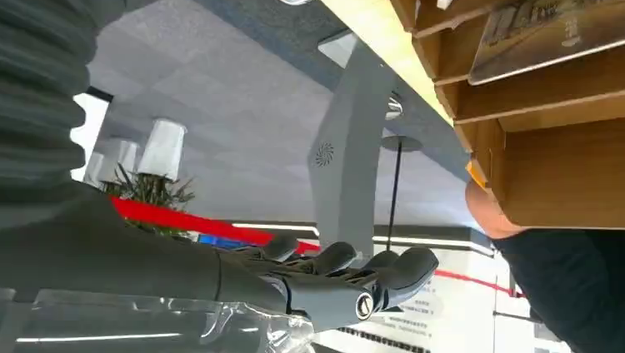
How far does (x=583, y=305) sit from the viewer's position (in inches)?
23.01

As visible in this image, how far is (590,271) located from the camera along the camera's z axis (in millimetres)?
565

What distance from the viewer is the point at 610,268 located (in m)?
0.59

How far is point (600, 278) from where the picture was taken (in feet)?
1.87

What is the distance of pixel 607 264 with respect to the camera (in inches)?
23.16

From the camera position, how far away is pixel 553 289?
23.14 inches

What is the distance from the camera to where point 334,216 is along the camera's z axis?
4.925 feet

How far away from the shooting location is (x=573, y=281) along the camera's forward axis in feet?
1.88
